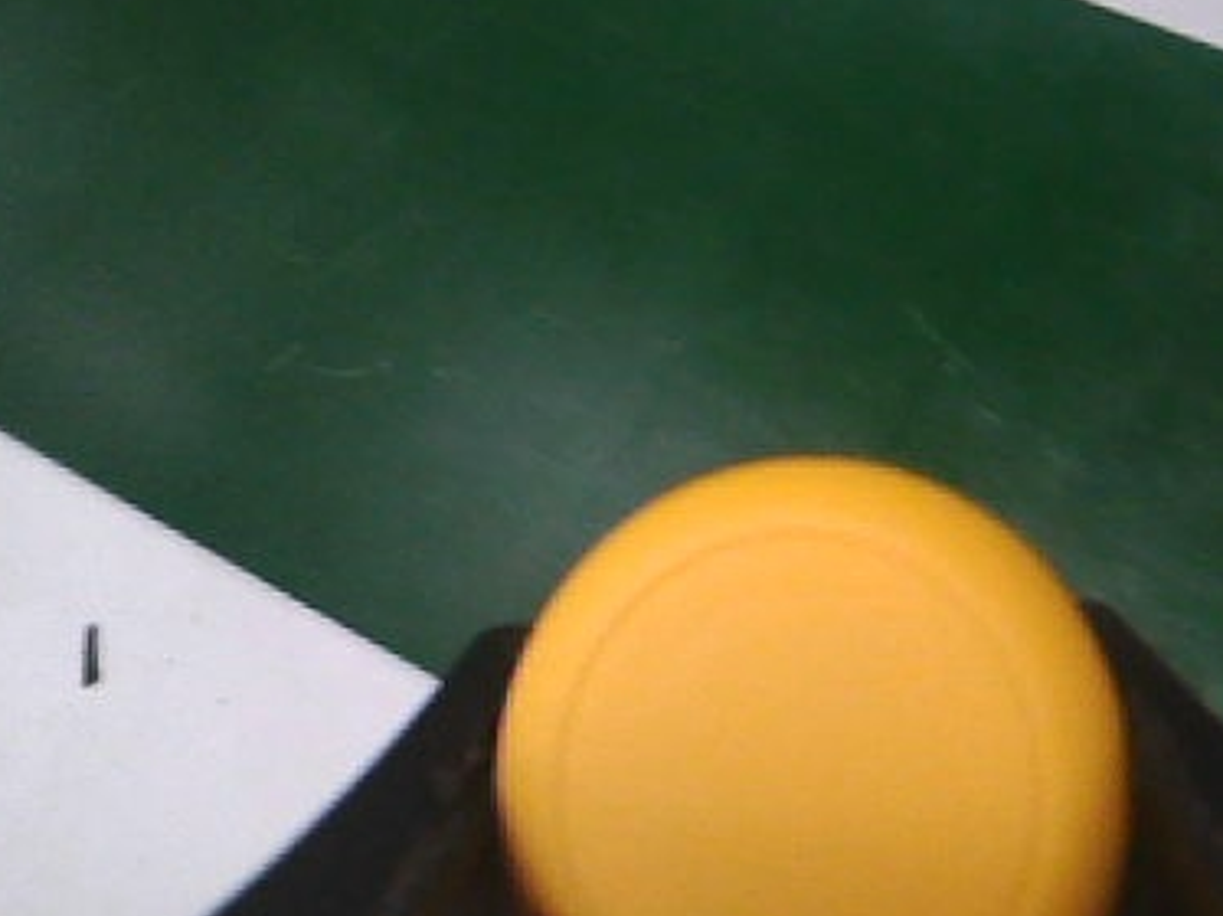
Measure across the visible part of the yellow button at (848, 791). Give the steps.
True size: about 3.5 cm
Endpoints: (501, 791), (1126, 791)
Size in the image = 1126 - 501 = 625 px
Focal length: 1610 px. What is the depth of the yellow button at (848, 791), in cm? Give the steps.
Distance from the camera = focal length * true size / size in the image = 1610 * 3.5 / 625 = 9.0 cm
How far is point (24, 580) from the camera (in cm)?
34.3
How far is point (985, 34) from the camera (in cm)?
26.8
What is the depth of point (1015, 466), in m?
0.243
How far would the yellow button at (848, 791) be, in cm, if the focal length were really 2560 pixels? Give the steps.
Distance from the camera = focal length * true size / size in the image = 2560 * 3.5 / 625 = 14.3 cm
